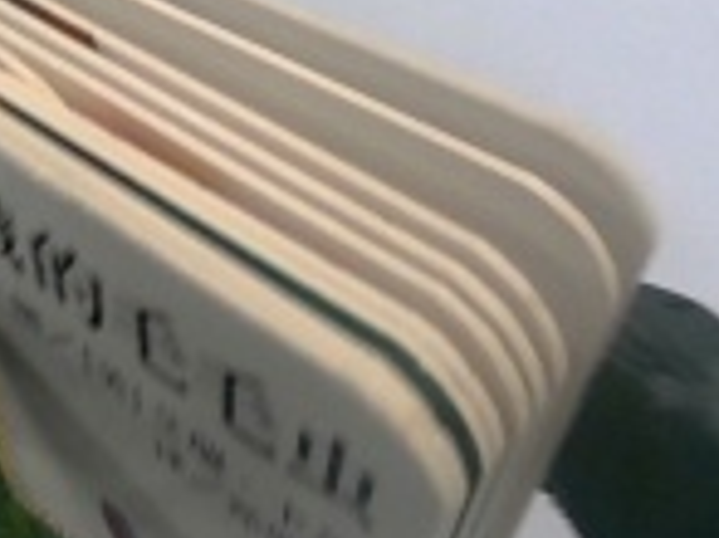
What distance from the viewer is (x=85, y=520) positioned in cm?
9.8

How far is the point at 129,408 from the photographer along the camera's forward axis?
3.05 inches

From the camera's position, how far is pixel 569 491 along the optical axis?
0.092 metres

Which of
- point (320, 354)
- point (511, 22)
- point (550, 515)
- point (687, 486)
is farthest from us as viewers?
point (511, 22)

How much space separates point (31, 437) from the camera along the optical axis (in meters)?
0.094

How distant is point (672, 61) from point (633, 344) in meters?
0.218

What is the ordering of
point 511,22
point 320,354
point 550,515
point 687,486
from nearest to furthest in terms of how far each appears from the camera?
point 320,354 → point 687,486 → point 550,515 → point 511,22

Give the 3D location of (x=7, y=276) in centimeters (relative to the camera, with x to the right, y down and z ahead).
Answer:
(-2.7, 0.1, 7.7)

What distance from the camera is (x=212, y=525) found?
0.265ft

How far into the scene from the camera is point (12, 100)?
2.74 inches

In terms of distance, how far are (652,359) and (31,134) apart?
0.049m

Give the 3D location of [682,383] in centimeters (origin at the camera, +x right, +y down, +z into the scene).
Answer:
(2.3, 0.8, 8.2)

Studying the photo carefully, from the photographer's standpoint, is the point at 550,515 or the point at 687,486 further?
the point at 550,515

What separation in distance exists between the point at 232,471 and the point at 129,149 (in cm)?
2.3

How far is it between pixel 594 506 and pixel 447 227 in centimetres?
3.3

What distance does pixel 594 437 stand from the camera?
0.288 ft

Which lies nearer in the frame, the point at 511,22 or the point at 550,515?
the point at 550,515

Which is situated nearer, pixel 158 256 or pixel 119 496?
pixel 158 256

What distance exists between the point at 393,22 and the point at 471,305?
0.236 m

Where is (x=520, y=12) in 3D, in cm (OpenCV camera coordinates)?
(4.1, -6.8, 29.7)

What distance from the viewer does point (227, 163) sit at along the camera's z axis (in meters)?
0.068

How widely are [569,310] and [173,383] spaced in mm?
26

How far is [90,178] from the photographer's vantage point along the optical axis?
6.6 centimetres
